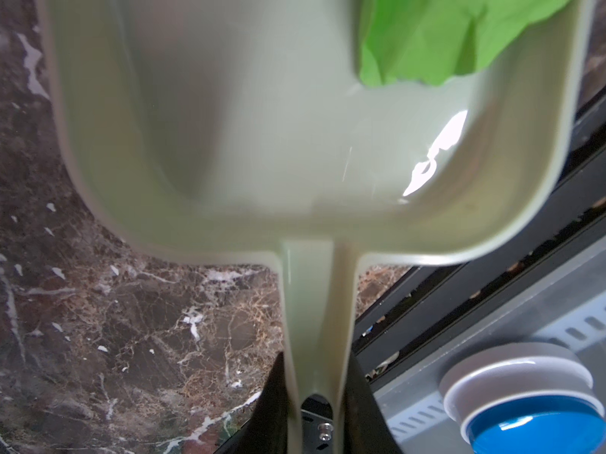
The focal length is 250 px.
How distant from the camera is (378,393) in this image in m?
0.196

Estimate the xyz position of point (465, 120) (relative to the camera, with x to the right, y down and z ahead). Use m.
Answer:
(0.053, -0.032, 0.079)

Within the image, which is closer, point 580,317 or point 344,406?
point 344,406

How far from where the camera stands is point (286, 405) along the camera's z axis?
75mm

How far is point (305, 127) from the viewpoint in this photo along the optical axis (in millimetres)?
83

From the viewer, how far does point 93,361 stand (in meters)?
0.207

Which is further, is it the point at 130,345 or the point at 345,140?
the point at 130,345

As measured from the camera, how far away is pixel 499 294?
0.137m

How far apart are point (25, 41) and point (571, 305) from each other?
27.0 cm

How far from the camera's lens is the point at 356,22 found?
0.236 feet

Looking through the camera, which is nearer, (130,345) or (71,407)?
(130,345)

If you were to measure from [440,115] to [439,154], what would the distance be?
0.012 metres

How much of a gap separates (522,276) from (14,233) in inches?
10.65

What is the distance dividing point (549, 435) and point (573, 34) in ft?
0.611

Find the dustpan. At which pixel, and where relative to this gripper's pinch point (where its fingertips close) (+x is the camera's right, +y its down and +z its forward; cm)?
(235,157), offset (-2.7, -7.0, -0.9)

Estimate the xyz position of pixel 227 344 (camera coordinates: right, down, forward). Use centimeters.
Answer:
(-5.2, 7.6, 18.1)

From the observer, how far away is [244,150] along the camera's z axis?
0.086 metres

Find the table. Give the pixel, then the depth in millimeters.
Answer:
(116,334), 185 millimeters

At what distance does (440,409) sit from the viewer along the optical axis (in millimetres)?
201
